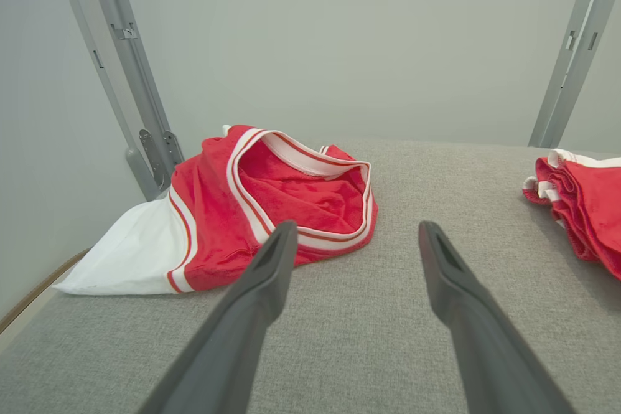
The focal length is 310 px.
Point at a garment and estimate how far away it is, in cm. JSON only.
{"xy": [180, 244], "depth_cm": 25.6}
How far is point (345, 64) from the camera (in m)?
0.703
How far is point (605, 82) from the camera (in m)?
0.664
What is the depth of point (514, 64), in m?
0.665
